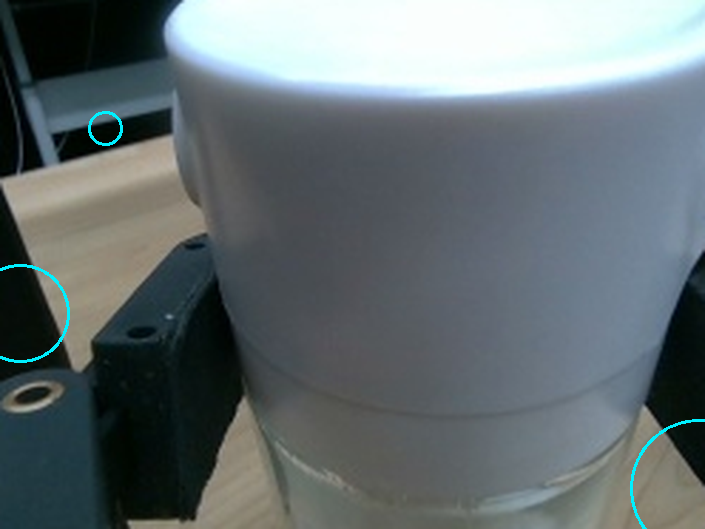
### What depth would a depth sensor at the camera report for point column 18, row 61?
Roughly 155 cm.

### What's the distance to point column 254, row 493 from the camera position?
Roughly 22 cm.

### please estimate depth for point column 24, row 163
Roughly 182 cm.

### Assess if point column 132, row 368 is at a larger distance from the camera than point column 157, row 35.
No.

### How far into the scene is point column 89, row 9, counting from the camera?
Roughly 171 cm.

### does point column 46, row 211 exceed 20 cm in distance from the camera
Yes.

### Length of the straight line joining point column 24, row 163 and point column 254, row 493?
Roughly 189 cm.

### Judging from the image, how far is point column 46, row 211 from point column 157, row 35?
Roughly 166 cm.

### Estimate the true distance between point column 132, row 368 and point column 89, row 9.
Roughly 192 cm.

